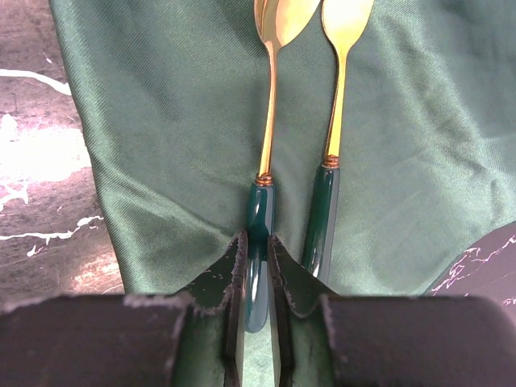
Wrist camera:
Should the end effector go left or right so it's aligned with the napkin at [161, 121]?
left
Forward gap along the approach axis between gripper tips and the napkin at [161, 121]? Measure in m.
0.019 meters
